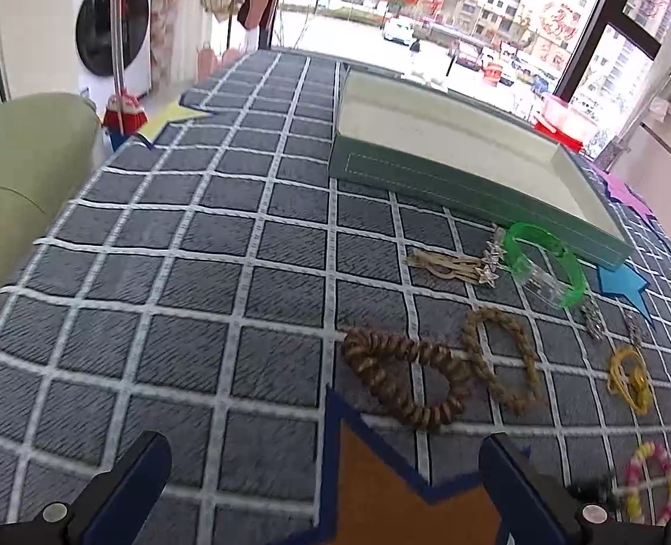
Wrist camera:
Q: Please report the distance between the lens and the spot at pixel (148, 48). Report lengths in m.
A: 1.395 m
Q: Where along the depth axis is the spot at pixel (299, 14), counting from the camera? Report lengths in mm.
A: 1722 mm
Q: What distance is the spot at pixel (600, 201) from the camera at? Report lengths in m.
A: 0.325 m
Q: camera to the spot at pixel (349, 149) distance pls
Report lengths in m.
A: 0.242 m
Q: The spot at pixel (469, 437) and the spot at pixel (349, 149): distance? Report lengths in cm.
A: 19.1 cm
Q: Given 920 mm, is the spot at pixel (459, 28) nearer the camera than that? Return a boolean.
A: False
